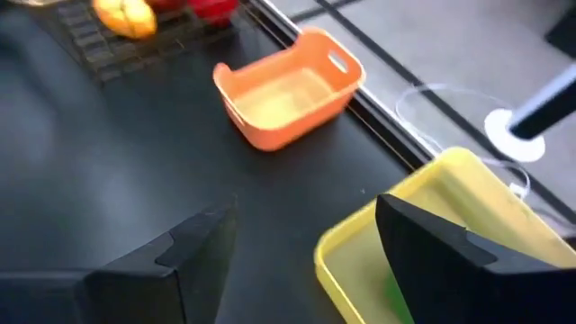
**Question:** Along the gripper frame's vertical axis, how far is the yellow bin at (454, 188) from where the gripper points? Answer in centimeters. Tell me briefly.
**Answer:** Go 8.1 centimetres down.

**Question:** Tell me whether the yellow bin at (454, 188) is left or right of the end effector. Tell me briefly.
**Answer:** Confirmed: right.

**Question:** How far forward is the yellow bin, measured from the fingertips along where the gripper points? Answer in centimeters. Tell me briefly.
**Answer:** Still 18.3 centimetres.

